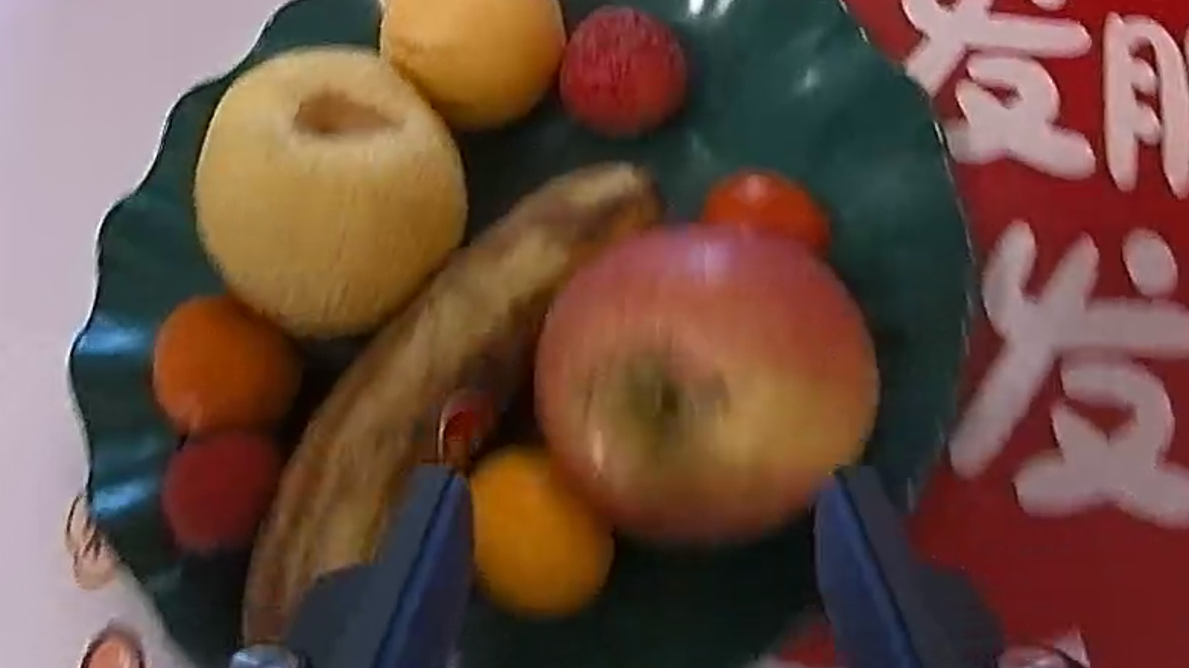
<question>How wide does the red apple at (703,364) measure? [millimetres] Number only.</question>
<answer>66</answer>
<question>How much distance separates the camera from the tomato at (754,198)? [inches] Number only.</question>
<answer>9</answer>
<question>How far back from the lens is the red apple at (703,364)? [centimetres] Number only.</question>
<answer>16</answer>
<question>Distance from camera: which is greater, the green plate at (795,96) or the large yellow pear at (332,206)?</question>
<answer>green plate</answer>
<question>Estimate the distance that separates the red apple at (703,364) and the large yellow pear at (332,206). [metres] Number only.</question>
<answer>0.09</answer>
